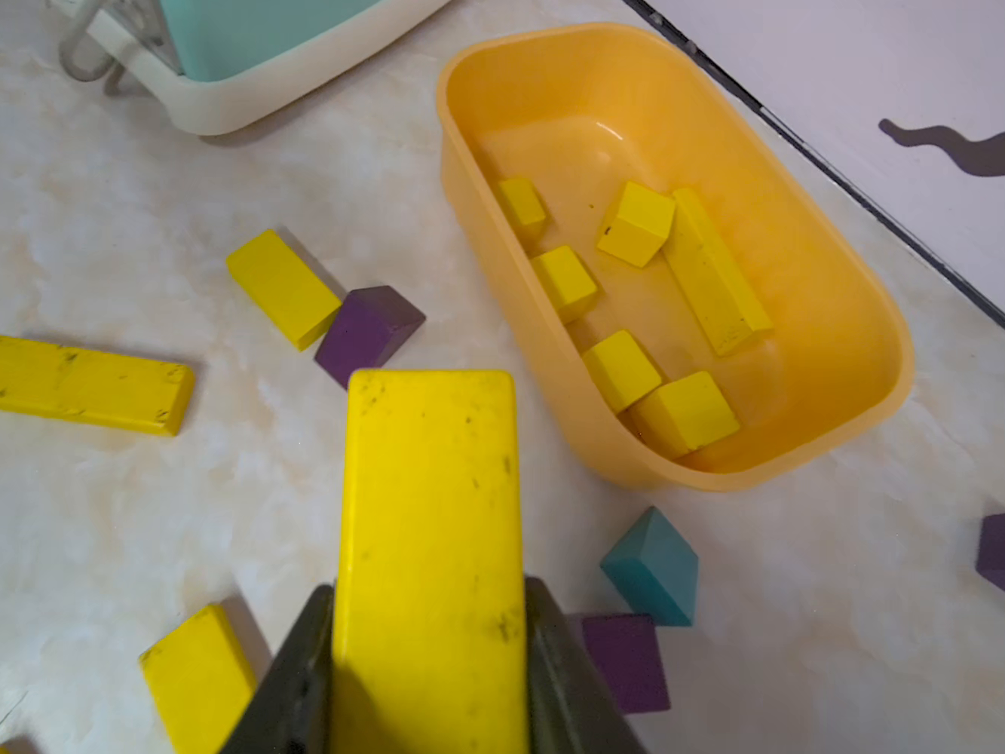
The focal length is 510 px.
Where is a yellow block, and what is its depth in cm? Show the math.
Location: (427, 712)
Edges: (338, 581), (523, 581)
Span in pixels = 523 - 338 = 185 px
Physical span ≈ 2.8 cm
Distance = focal length × physical span / span in pixels = 510 × 2.8 / 185 = 7.7 cm
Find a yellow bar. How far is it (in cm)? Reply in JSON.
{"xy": [195, 666], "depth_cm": 18.7}
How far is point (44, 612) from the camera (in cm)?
20.1
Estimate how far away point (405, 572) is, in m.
0.08
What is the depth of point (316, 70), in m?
0.32
